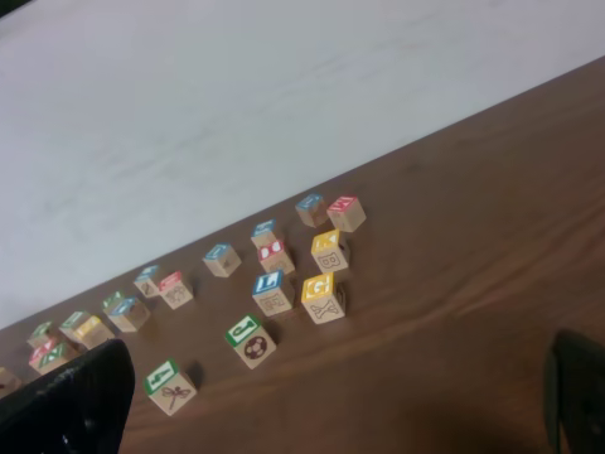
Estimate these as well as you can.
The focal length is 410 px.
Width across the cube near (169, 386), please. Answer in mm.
Roughly 32 millimetres.
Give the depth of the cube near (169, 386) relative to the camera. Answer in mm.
Roughly 349 millimetres.
